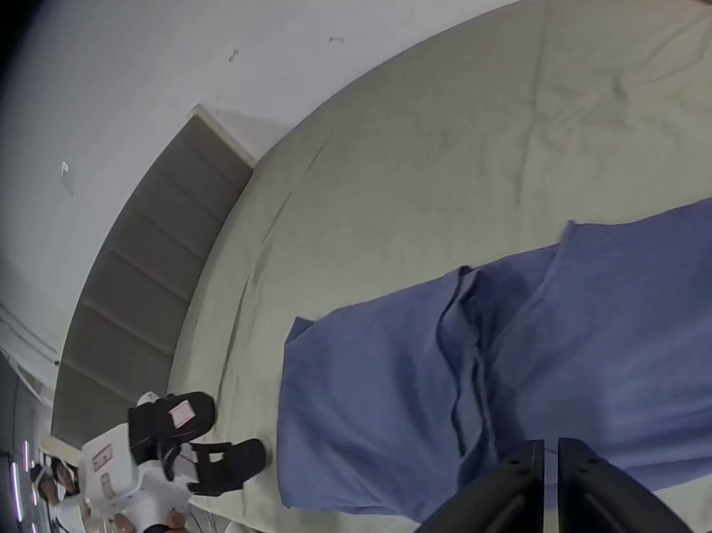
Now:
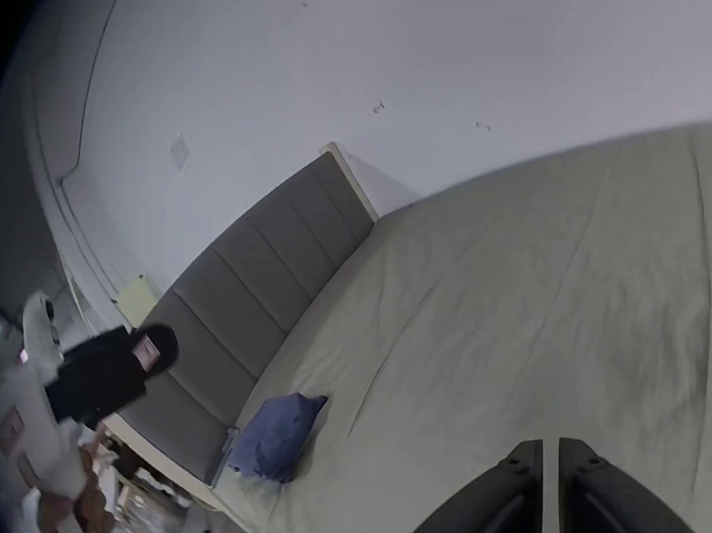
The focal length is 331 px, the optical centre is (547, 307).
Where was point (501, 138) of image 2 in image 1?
[356, 46]
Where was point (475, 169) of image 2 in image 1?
[337, 84]
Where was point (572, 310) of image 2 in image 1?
[396, 168]
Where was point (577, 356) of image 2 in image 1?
[393, 207]
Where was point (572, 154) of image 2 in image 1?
[429, 42]
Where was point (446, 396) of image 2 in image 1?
[289, 290]
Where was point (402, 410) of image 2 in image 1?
[259, 319]
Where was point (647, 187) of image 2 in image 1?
[491, 46]
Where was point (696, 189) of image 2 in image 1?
[541, 35]
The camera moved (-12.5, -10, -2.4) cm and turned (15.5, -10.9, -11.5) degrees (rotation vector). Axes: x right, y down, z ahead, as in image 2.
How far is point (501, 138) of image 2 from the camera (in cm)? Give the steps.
Match in image 1: (356, 46)
Lens distortion: too large to triangulate
Depth by eye ≈ 102.1 cm
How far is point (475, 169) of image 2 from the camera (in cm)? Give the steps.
Match in image 1: (337, 84)
Lens distortion: too large to triangulate
Depth by eye ≈ 110.5 cm
